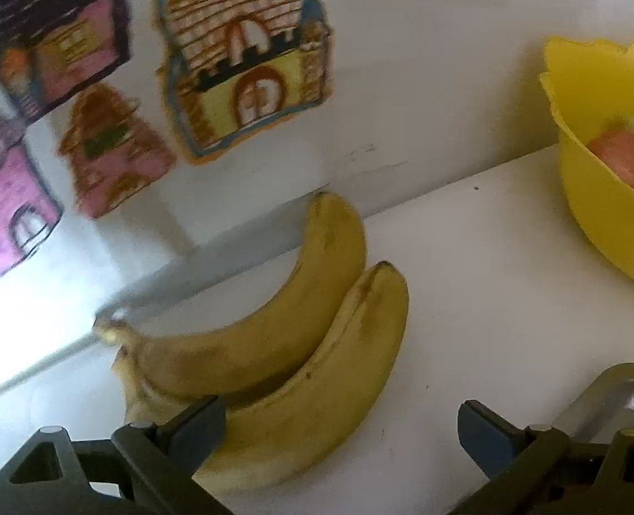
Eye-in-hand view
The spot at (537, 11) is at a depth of 24.3 centimetres.
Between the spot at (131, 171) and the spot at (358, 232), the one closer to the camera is the spot at (131, 171).
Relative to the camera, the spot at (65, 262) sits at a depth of 19.5 centimetres.
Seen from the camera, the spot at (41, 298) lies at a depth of 19.6 centimetres.
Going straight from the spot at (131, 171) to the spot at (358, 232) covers 12.5 centimetres.
